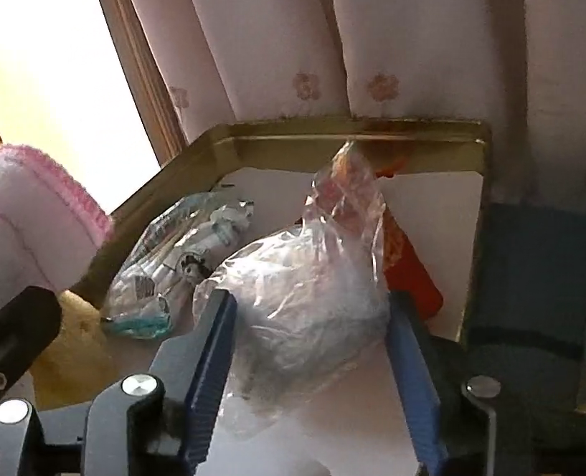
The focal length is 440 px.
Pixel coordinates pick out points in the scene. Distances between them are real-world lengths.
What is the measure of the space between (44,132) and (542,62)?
44.39 inches

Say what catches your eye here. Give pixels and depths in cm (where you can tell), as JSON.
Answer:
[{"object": "crumpled clear plastic bag", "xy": [303, 304]}, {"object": "shallow gold-rimmed tray", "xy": [361, 130]}, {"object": "red packet", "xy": [411, 268], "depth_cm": 17.8}]

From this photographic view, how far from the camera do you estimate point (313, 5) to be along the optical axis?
21.7cm

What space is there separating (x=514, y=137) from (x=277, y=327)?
0.174 meters

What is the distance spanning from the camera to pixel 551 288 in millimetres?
177

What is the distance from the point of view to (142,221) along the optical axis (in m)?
0.252

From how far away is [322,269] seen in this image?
4.42 inches

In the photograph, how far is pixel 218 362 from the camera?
0.094m

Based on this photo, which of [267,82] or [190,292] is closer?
[190,292]

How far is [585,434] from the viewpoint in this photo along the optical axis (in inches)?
2.58

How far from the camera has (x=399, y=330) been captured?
0.334 feet

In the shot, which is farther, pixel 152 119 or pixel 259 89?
pixel 152 119

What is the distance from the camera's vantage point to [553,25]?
0.502ft

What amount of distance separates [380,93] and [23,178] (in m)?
0.179

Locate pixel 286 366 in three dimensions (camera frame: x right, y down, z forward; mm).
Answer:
(-2, 33, 108)

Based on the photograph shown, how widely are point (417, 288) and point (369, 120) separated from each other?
11.1cm

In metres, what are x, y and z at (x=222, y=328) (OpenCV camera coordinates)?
(-0.016, 0.022, 0.102)

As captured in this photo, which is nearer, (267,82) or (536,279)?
(536,279)
